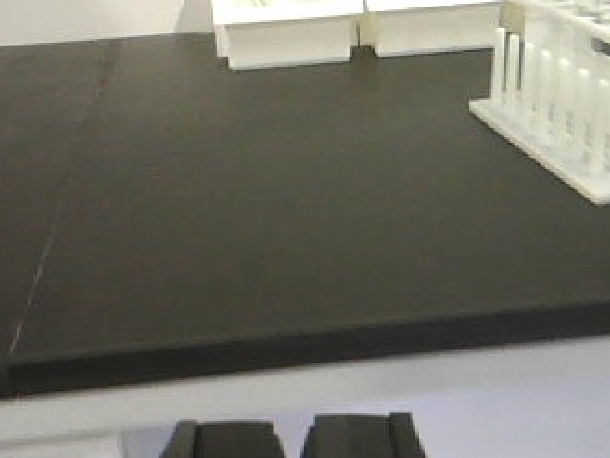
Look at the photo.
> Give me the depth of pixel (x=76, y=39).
1.170 m.
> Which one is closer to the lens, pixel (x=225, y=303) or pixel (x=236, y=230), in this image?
Pixel (x=225, y=303).
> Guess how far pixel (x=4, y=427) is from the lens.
0.503 m.
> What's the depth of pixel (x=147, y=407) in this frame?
0.505 m.
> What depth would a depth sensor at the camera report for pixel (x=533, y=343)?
0.511 m.
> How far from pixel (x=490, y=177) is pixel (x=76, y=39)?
0.686 m.
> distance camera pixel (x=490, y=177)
0.671 m.
